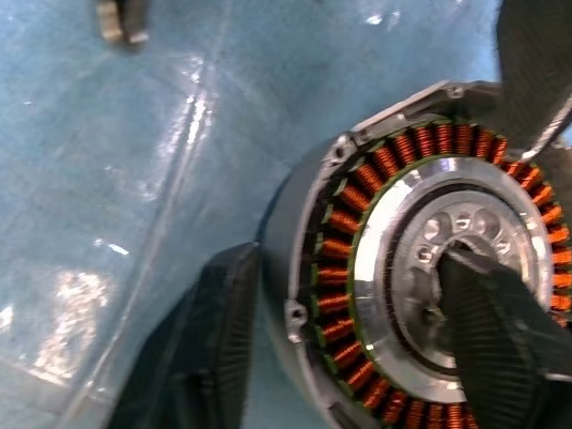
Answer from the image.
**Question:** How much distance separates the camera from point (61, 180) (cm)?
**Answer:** 9.7 centimetres.

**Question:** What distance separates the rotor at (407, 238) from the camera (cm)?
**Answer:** 9.6 centimetres.

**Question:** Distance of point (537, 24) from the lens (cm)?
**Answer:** 7.5 centimetres.

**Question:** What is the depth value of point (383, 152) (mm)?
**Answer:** 96 millimetres.

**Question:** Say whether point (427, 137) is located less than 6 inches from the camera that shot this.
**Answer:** Yes.

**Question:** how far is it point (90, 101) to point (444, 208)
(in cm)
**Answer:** 8.7 centimetres.

